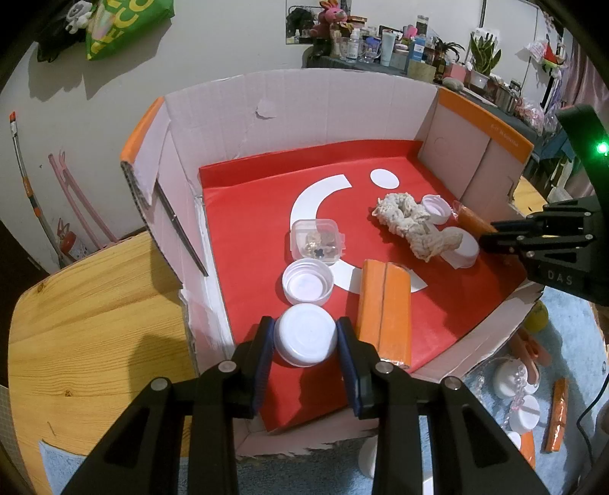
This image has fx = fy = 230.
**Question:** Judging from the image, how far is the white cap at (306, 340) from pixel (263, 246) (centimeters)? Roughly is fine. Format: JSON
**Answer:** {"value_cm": 8}

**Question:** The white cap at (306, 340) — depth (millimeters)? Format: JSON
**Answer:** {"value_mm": 112}

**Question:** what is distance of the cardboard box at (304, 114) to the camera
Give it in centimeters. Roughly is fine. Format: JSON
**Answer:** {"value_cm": 17}

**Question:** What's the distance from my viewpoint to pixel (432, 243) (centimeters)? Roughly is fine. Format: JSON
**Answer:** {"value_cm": 14}

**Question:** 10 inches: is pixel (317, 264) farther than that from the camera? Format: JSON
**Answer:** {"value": false}

